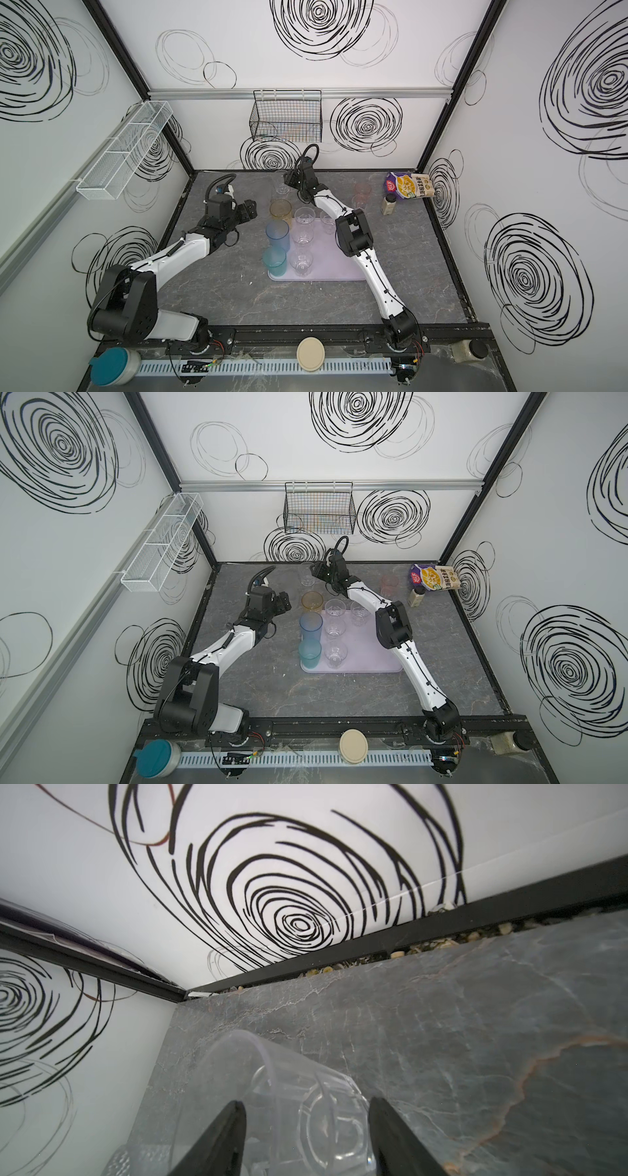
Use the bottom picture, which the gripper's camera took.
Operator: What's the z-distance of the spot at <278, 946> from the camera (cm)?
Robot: I'd estimate 29.1cm.
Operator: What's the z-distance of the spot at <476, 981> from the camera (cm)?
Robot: I'd estimate 13.4cm.
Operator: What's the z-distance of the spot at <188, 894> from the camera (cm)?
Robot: I'd estimate 24.6cm.
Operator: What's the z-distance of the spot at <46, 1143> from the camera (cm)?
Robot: I'd estimate 37.6cm.
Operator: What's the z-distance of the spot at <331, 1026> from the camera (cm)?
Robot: I'd estimate 19.1cm.
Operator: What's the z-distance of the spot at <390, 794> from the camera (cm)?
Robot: I'd estimate 13.0cm.
